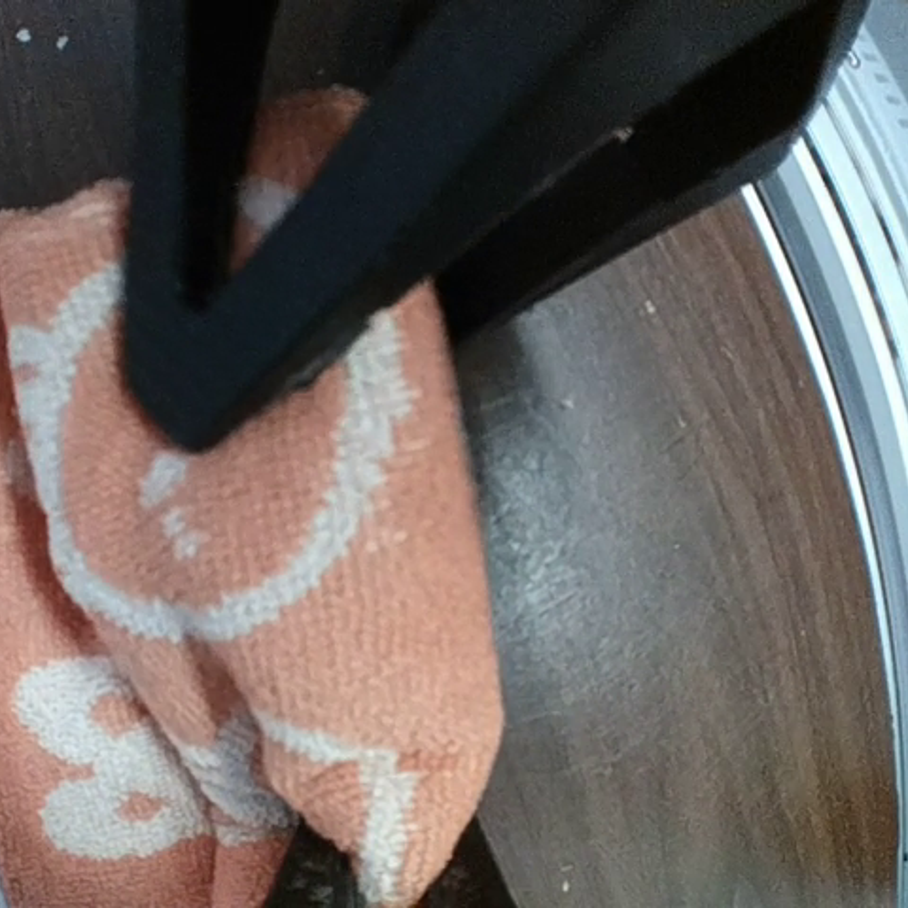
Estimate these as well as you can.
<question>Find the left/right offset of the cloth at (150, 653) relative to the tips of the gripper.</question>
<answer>Approximately 27 millimeters to the left.</answer>
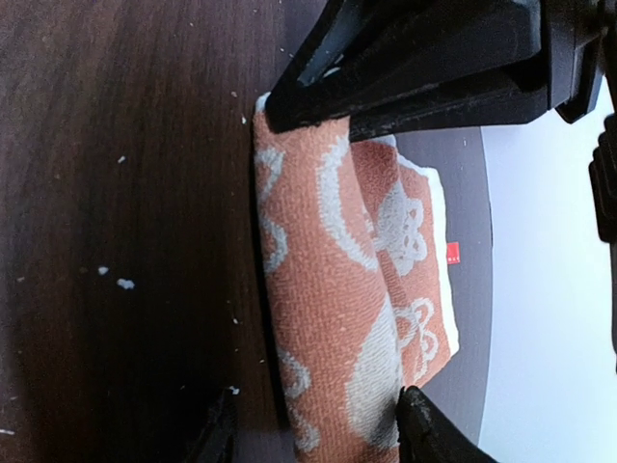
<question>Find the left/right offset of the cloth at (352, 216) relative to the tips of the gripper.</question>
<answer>Approximately 9 millimeters to the right.</answer>
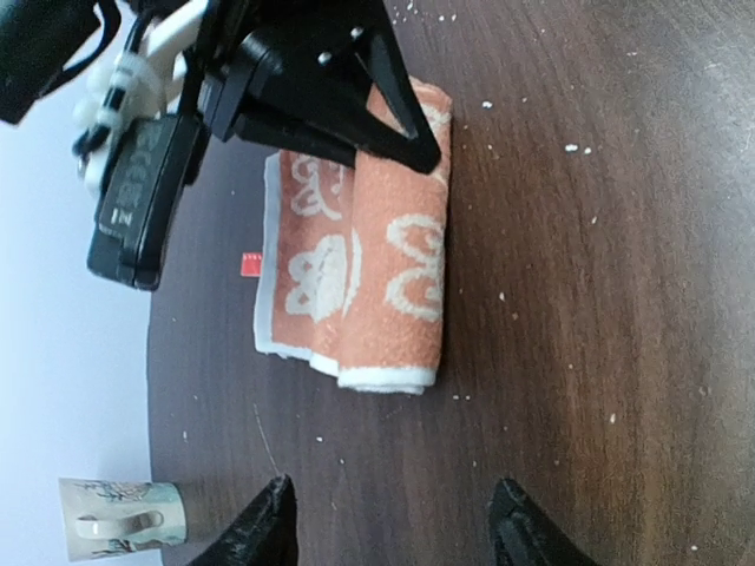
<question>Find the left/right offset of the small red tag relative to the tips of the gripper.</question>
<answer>Approximately 110 millimeters to the left.</answer>
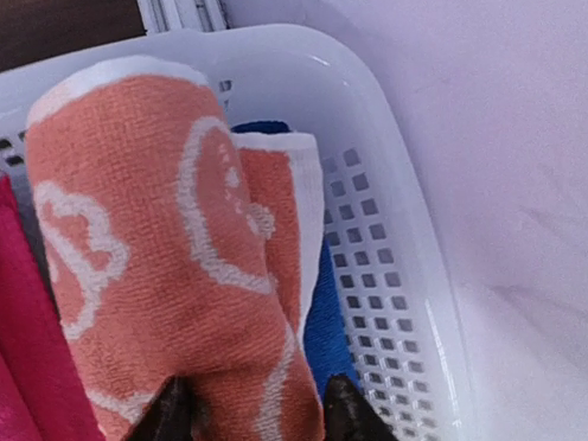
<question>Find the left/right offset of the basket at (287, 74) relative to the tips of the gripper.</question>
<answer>Approximately 11 millimeters to the right.</answer>
